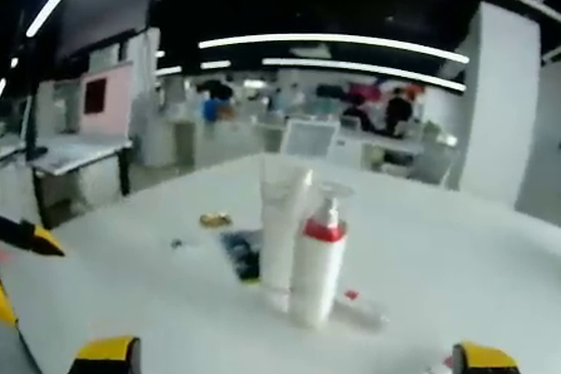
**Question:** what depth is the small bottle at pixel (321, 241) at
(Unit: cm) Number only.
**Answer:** 25.3

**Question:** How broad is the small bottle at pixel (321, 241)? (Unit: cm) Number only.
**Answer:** 5.0

